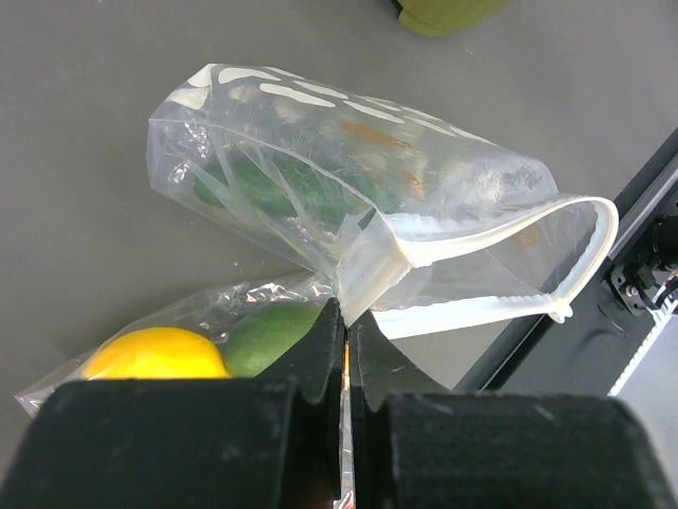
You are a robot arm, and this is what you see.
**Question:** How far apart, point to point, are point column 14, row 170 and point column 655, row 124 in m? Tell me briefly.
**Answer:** The estimated distance from point column 655, row 124 to point column 14, row 170 is 0.662 metres.

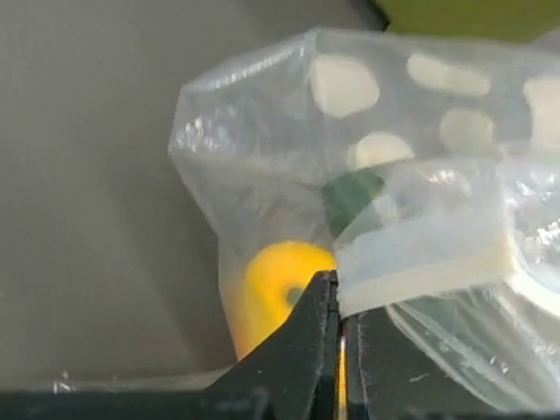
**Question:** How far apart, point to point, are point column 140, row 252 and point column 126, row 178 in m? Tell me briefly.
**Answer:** The estimated distance from point column 126, row 178 to point column 140, row 252 is 0.037 metres.

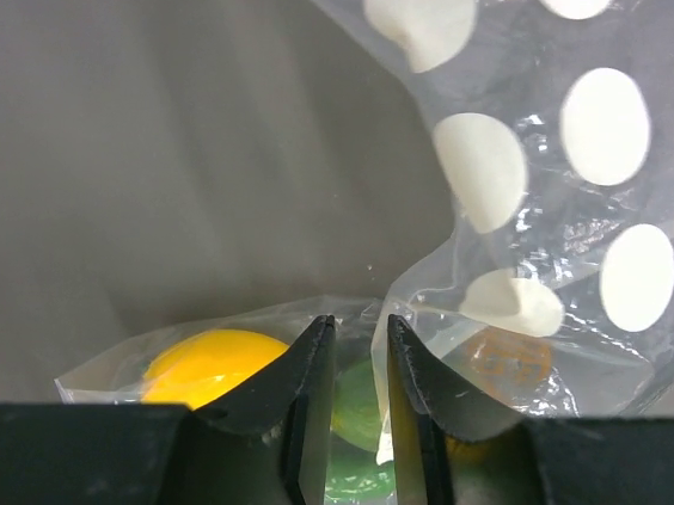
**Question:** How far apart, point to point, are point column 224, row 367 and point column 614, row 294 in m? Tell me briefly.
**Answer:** The estimated distance from point column 614, row 294 to point column 224, row 367 is 0.276 metres.

